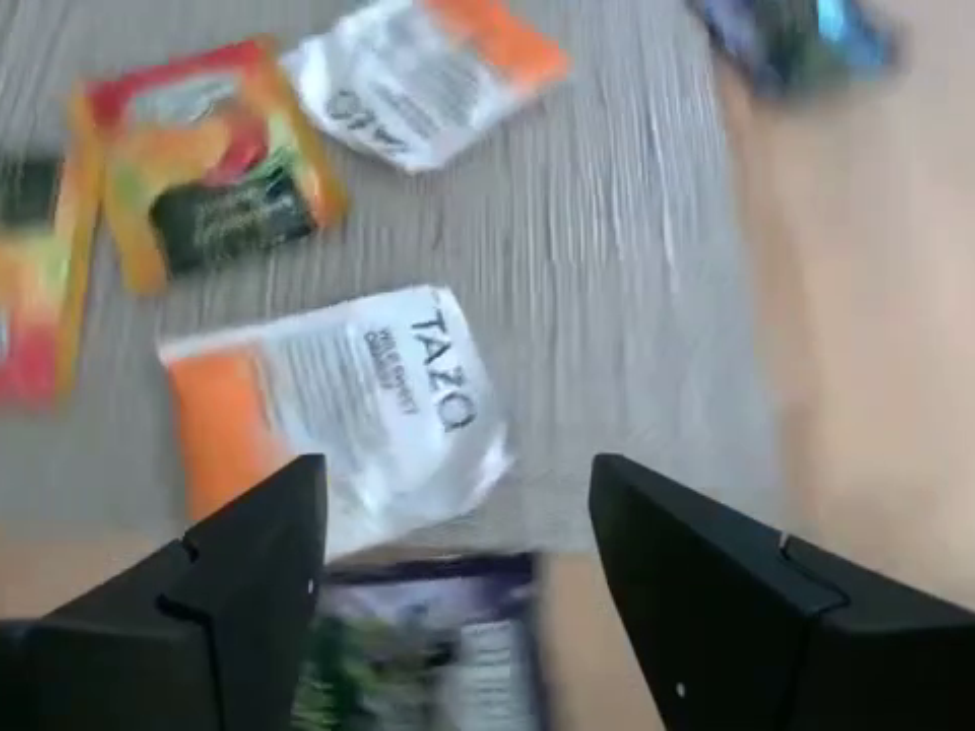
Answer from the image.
The orange-and-white sachet at (336, 417) is located 7.0 centimetres from the end effector's fingertips.
For the fingers to line up with the dark sachet at (415, 640), the hand should shift 0.9 centimetres to the left.
In the end effector frame, the vertical misalignment between the approach axis and the dark sachet at (415, 640) is 6.2 centimetres down.
